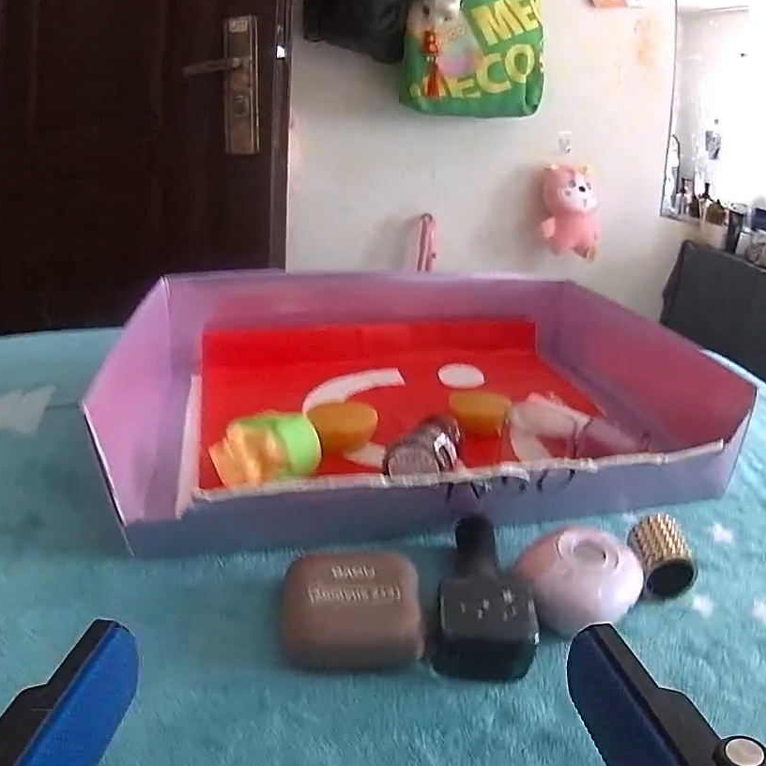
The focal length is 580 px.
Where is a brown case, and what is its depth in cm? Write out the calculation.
Position in the image: (355, 610)
Edge pixels: (279, 611), (421, 611)
Size in the image = 421 - 279 = 142 px
Physical size: about 4.6 cm
Distance = focal length * physical size / size in the image = 580 * 4.6 / 142 = 18.8 cm
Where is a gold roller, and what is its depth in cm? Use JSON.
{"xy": [666, 557], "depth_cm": 20.0}
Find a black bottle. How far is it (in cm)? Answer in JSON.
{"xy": [486, 613], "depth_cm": 18.0}
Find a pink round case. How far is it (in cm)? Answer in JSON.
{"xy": [580, 580], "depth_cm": 18.8}
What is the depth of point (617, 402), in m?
0.373
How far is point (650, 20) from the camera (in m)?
1.024
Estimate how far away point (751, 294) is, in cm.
110.5
